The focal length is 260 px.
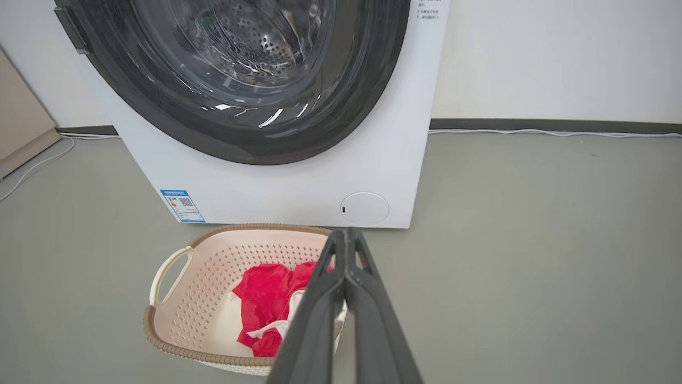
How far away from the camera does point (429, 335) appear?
431 millimetres

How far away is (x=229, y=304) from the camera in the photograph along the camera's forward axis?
512mm

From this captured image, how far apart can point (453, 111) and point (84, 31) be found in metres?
0.875

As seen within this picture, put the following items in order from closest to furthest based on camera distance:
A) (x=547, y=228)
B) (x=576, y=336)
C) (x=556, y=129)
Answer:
(x=576, y=336) < (x=547, y=228) < (x=556, y=129)

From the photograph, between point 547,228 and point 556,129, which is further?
point 556,129

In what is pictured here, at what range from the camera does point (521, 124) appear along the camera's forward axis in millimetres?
822

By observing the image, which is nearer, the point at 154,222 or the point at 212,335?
the point at 212,335

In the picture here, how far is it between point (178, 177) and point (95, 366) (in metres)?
0.374

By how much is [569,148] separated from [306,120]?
77.5 cm

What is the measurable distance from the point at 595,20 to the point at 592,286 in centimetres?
66.0

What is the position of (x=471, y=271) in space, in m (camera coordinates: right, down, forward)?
(0.253, 0.154, 0.503)

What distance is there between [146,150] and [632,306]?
0.933 m

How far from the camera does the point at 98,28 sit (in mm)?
363

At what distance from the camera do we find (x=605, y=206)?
22.58 inches

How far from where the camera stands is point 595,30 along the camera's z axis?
63.9cm

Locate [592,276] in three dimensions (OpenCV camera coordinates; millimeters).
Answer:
(464, 154, 466)

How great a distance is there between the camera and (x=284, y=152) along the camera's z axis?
0.466 meters

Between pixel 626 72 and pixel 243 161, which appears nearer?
pixel 243 161

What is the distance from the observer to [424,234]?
577 millimetres

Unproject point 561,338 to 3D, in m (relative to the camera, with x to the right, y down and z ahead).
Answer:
(0.352, 0.232, 0.402)

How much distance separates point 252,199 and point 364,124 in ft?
1.015

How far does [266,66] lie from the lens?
422 mm

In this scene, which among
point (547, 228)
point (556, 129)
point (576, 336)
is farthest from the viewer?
point (556, 129)
